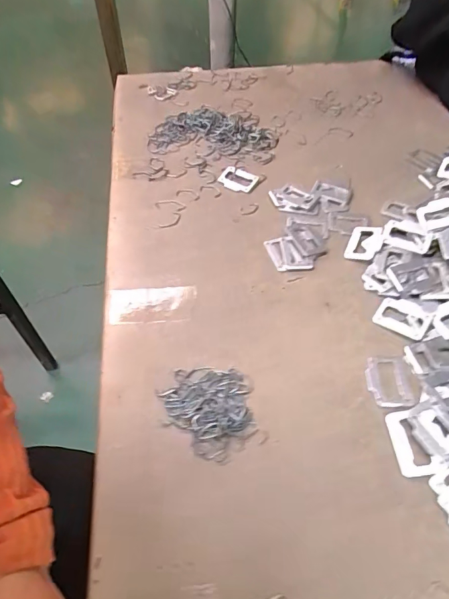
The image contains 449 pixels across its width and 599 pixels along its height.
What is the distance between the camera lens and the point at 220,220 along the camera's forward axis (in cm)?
51.3

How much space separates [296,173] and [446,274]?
0.26 m

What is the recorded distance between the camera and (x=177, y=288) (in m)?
0.44

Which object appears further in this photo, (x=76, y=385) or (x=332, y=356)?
(x=76, y=385)

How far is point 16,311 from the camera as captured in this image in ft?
3.38

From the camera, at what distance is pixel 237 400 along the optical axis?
364 mm

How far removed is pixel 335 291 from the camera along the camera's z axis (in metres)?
0.45

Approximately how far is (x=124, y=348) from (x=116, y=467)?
11.1 centimetres

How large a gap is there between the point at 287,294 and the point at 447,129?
45.8cm

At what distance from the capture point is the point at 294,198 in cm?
53.4

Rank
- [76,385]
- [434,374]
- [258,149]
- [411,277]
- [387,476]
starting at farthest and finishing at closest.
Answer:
[76,385] → [258,149] → [411,277] → [434,374] → [387,476]

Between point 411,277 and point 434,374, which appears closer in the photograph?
point 434,374

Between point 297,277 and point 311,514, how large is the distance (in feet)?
0.79

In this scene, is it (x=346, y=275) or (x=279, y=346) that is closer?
(x=279, y=346)

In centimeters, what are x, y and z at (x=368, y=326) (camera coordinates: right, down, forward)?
(14.9, 2.8, 41.9)

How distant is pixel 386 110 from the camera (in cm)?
72.9

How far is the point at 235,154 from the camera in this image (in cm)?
60.4

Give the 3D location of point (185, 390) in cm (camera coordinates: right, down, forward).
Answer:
(-3.6, 8.3, 36.9)

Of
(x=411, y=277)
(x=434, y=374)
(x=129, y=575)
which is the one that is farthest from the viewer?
(x=411, y=277)

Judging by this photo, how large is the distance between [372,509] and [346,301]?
0.670 ft

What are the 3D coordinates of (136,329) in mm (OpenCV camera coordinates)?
(-89, 30, 410)

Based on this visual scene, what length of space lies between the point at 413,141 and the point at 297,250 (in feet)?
1.28

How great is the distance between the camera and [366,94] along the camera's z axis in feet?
2.46
